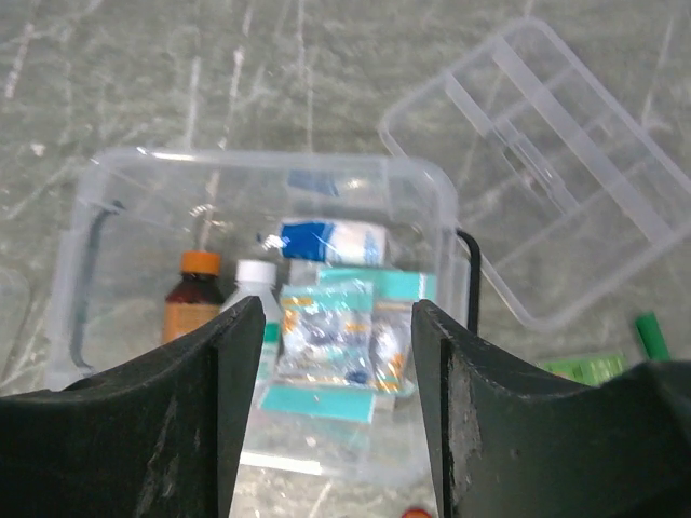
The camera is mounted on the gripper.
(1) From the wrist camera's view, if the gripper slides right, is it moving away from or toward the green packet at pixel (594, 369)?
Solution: Toward
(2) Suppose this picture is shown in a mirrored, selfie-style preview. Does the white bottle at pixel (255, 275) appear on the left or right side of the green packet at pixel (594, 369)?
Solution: Right
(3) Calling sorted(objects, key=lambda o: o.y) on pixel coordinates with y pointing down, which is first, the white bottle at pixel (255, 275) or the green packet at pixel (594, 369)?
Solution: The white bottle
